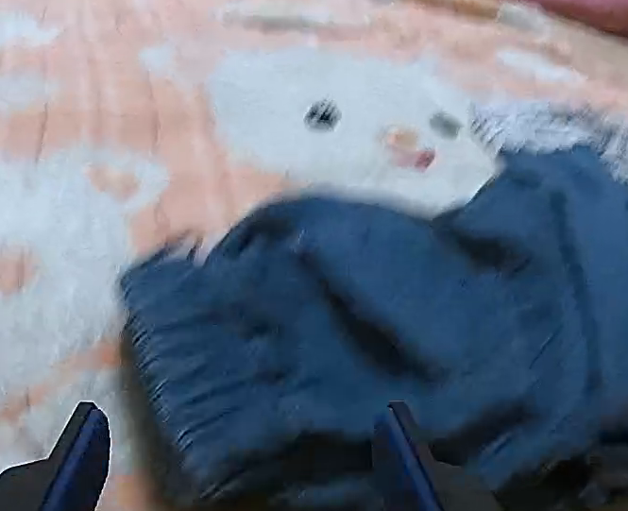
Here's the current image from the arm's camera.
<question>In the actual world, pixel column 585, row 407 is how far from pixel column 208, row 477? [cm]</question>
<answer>18 cm</answer>
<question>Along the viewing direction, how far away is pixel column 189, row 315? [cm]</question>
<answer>22 cm</answer>
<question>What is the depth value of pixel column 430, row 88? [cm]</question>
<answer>54 cm</answer>
